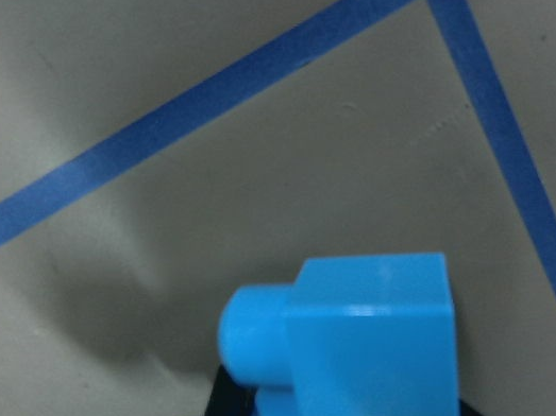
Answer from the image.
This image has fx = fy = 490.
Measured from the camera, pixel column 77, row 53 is 128 millimetres away.
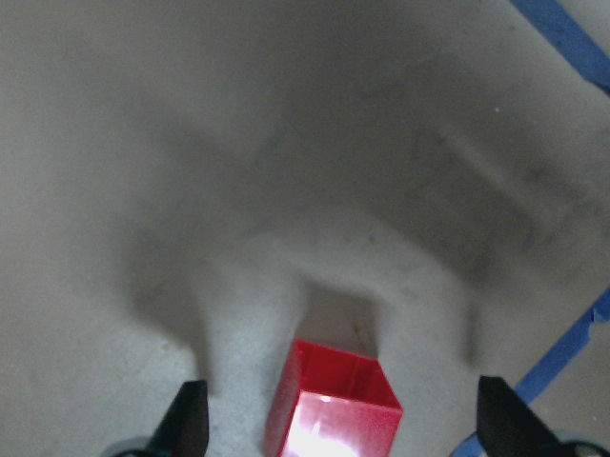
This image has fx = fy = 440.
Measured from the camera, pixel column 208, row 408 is 150 millimetres away.
